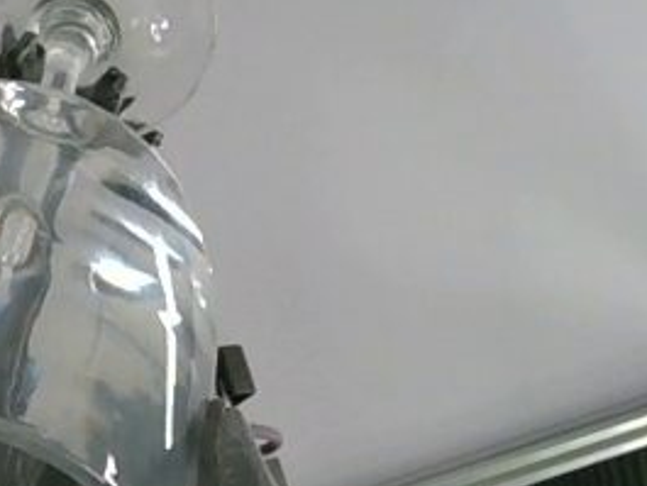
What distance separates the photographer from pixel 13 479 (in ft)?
0.43

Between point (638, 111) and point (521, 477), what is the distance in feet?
1.05

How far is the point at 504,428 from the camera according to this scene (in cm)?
93.3

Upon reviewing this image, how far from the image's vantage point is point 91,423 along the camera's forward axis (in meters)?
0.12

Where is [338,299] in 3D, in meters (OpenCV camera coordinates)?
(0.008, 0.047, 0.871)

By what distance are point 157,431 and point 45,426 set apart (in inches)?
0.70

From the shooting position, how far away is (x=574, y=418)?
37.19 inches

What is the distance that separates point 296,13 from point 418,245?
0.691 feet

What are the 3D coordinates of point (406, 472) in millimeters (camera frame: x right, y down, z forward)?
(68, 200, 924)

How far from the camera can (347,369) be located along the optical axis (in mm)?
888

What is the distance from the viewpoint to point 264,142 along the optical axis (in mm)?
825

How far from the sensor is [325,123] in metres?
0.83

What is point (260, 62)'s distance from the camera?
0.81 m

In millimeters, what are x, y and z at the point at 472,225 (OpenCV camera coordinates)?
(116, -13, 879)

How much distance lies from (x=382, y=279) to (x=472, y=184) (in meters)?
0.10

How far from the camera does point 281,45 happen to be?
0.81 meters
